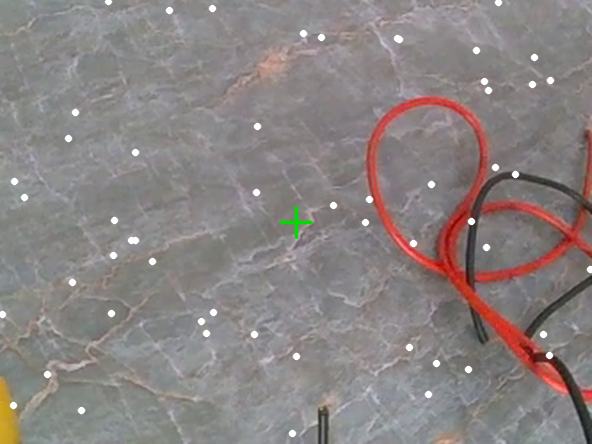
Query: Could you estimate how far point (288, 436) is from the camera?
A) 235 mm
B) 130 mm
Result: A
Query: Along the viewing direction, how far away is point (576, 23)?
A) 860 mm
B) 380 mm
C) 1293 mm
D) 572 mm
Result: B
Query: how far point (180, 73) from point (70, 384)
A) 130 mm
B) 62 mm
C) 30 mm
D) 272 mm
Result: A
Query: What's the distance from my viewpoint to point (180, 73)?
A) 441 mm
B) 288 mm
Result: B
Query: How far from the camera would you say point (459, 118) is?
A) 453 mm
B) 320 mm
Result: B
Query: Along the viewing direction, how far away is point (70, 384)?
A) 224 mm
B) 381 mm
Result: A
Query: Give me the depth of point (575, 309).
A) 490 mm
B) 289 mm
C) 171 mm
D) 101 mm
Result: B
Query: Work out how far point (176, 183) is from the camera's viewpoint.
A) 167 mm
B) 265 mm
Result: B
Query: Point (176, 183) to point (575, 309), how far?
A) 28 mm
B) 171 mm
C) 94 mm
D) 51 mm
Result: B
